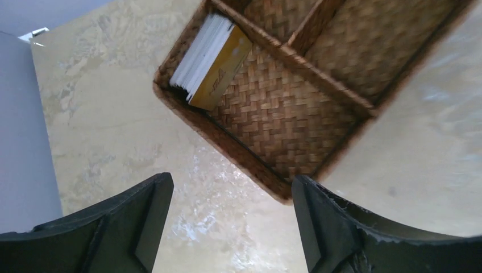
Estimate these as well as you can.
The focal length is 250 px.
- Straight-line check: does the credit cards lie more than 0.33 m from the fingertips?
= No
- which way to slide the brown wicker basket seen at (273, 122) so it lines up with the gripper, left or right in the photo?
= left
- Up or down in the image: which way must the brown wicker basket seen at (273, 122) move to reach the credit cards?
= up
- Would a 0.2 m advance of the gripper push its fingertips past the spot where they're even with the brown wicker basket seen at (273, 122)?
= Yes
